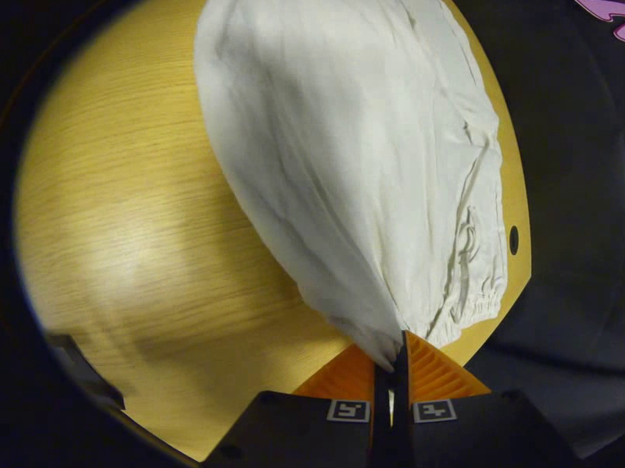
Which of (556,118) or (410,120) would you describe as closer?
(410,120)

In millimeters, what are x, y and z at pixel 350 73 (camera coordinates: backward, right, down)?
(-137, 17, -123)

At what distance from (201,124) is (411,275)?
17.8cm

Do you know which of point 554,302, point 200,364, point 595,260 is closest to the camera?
point 200,364

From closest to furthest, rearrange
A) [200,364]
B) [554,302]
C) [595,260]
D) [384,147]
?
1. [200,364]
2. [384,147]
3. [595,260]
4. [554,302]

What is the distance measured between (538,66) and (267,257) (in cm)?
59.3

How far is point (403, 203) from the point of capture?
169 millimetres

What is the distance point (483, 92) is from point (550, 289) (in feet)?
1.658

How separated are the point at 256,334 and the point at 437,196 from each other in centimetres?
18.3

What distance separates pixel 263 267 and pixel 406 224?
105 mm

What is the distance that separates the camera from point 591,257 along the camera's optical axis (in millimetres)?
249

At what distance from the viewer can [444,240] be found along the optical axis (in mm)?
200

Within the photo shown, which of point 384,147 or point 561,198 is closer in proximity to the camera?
point 384,147

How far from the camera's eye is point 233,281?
0.403 ft

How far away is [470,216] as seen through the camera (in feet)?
0.743

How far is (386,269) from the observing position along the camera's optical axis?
0.163 m

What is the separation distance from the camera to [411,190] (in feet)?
0.566

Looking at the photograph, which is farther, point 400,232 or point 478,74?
point 478,74

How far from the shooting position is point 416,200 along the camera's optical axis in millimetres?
175

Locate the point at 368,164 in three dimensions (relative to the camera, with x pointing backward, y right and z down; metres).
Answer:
(-0.153, 0.035, -0.051)

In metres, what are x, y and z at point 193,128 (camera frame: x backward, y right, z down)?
(-0.110, -0.067, -0.059)

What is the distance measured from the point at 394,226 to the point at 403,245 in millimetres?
17

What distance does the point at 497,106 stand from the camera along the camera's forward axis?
32.1 cm
